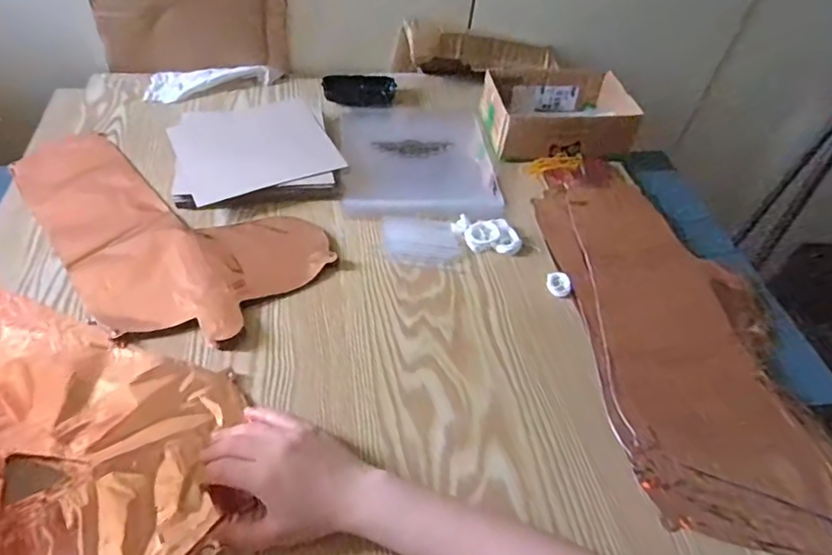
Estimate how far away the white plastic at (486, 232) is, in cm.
63.6
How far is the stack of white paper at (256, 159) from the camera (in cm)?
71.1
